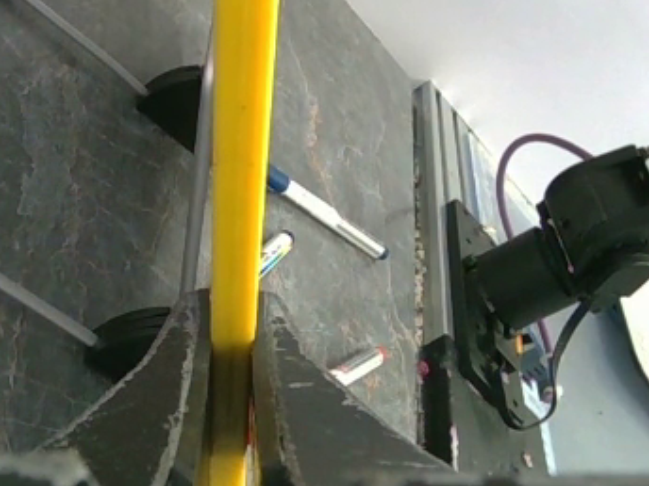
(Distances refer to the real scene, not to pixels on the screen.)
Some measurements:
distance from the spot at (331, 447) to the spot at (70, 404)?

About 207mm.

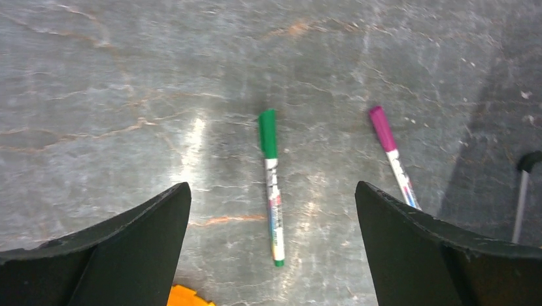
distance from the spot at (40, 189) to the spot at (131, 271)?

About 205mm.

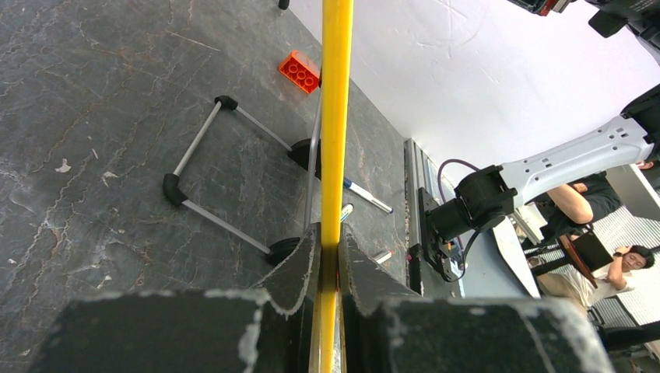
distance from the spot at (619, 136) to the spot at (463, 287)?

About 325mm.

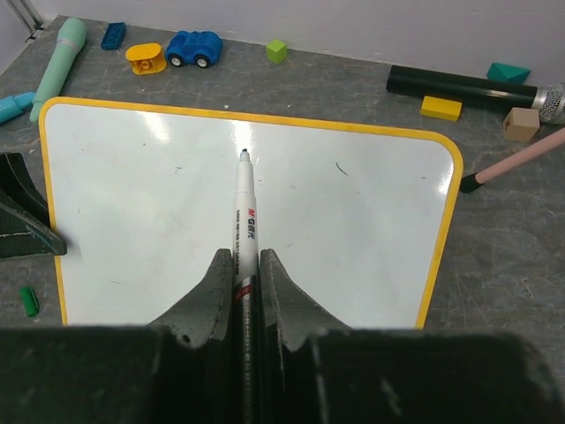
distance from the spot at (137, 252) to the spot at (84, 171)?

About 85mm.

